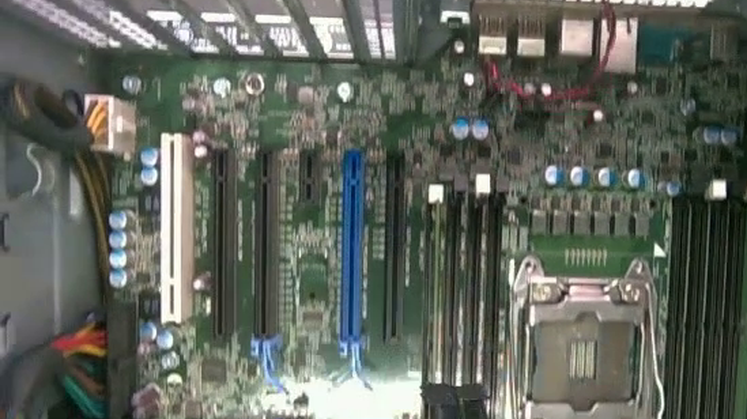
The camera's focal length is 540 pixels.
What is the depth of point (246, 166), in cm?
25.6
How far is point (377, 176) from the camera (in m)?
0.260
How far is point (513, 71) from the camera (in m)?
0.260
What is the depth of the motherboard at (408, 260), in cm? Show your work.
True size ≈ 30.8 cm
Opposite edges: (110, 284), (744, 235)
Size in the image = √((744 - 110)² + (284 - 235)²) = 636 px
Distance = focal length × true size / size in the image = 540 × 30.8 / 636 = 26.2 cm
